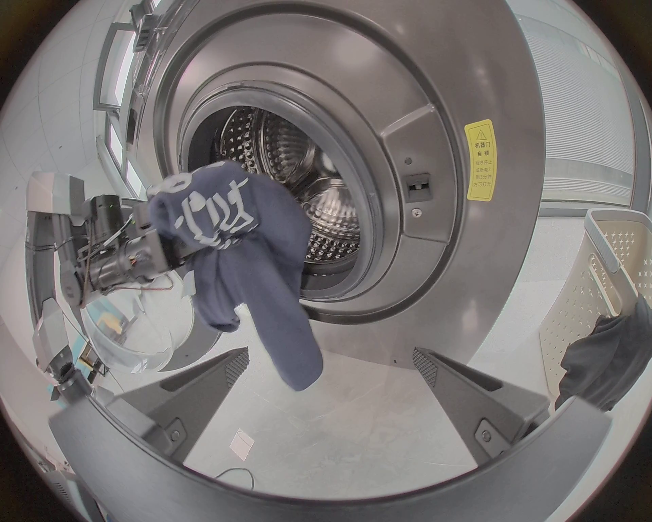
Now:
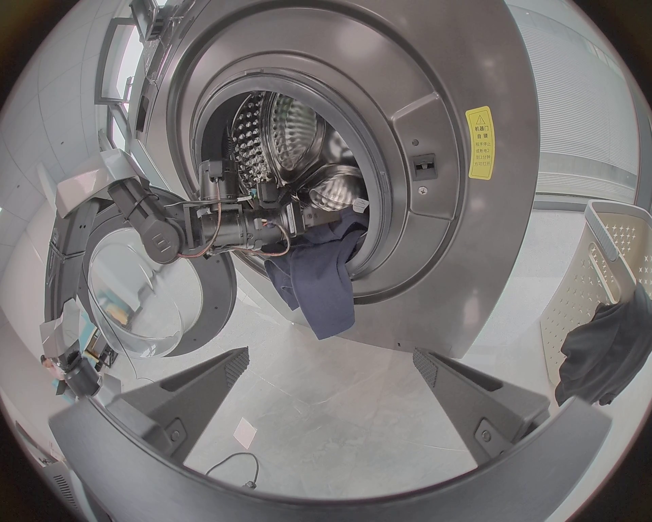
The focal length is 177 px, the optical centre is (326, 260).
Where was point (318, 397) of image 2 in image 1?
[313, 413]
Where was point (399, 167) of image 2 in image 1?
[391, 187]
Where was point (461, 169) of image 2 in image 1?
[458, 188]
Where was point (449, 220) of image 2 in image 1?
[445, 243]
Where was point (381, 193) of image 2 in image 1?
[372, 216]
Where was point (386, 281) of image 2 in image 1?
[379, 302]
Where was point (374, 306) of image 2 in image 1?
[367, 325]
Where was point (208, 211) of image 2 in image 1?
moved
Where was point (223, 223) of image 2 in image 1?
moved
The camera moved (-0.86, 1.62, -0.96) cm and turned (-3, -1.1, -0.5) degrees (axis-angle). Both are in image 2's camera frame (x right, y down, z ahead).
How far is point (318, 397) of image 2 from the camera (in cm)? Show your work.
Same point in image 1: (313, 413)
Lens distortion: too large to triangulate
Depth ≈ 42.5 cm
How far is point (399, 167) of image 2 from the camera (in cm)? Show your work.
Same point in image 1: (391, 187)
Lens distortion: too large to triangulate
Depth ≈ 13.5 cm
